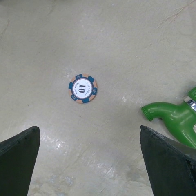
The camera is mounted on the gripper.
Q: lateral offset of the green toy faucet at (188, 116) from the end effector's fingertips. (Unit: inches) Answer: Right by 4.2 inches
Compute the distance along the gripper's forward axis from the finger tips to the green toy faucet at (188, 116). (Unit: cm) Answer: 3.6 centimeters
